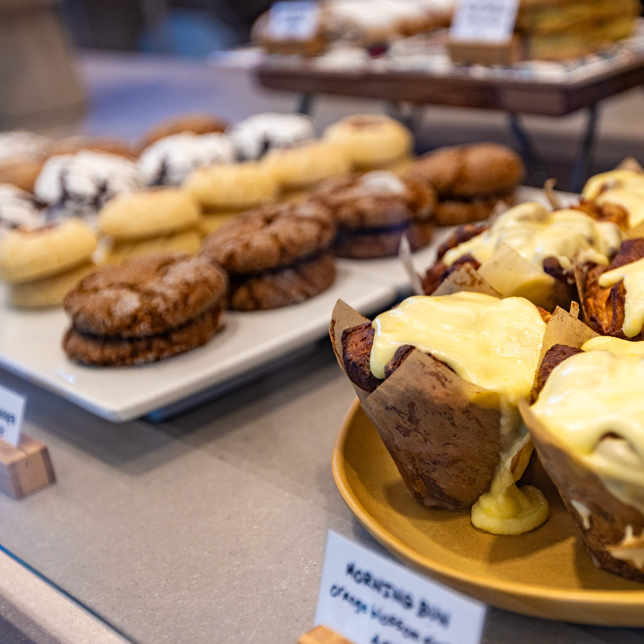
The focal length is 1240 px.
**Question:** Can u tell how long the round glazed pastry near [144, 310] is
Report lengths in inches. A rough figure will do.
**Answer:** That's around 3 inches.

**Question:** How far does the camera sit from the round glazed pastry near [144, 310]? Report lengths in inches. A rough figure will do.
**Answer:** 22 inches from the camera.

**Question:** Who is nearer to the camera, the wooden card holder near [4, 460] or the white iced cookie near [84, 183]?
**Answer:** It's the wooden card holder.

